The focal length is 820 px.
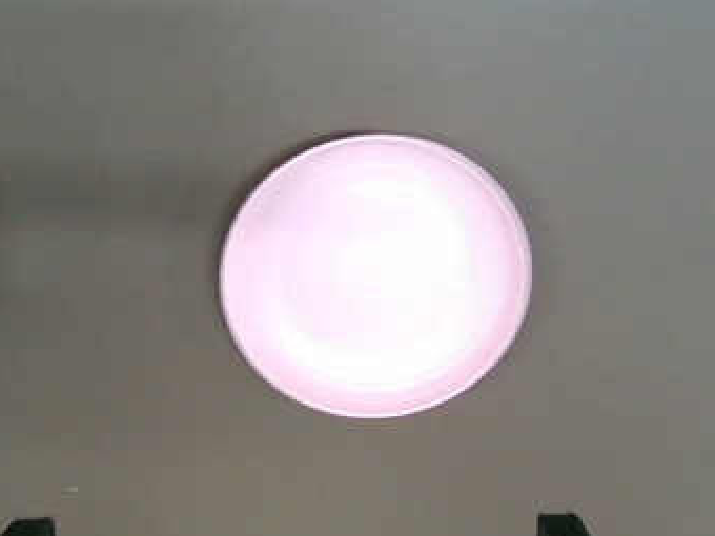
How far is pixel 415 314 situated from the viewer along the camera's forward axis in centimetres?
55.1

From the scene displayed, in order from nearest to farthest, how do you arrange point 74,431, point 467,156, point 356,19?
point 356,19, point 467,156, point 74,431

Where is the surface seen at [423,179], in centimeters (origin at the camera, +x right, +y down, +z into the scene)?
(4.2, -5.6, 51.4)

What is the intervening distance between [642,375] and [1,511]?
48.2cm

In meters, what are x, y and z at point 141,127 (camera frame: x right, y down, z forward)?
(-0.135, -0.088, 0.505)

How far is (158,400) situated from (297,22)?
0.917 ft

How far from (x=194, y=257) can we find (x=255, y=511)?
20.8 centimetres

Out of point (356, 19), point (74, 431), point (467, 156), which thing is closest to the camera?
point (356, 19)

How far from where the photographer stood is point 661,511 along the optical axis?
629mm

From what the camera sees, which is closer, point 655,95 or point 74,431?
point 655,95

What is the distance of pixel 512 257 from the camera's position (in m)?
0.531

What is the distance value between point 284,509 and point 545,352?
0.744ft

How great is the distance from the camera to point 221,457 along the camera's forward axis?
59.8 cm

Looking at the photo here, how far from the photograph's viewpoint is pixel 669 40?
1.626 ft

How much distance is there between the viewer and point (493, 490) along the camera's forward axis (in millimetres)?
617

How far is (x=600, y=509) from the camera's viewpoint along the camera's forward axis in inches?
24.67

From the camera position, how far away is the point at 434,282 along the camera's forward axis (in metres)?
0.543

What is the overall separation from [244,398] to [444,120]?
0.239 m

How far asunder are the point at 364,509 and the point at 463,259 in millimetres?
215

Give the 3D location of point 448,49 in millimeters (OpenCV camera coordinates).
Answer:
(56, -134, 493)

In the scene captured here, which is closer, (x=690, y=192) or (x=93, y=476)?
(x=690, y=192)

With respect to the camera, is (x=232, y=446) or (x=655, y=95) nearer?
(x=655, y=95)

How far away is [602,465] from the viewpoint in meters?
0.611
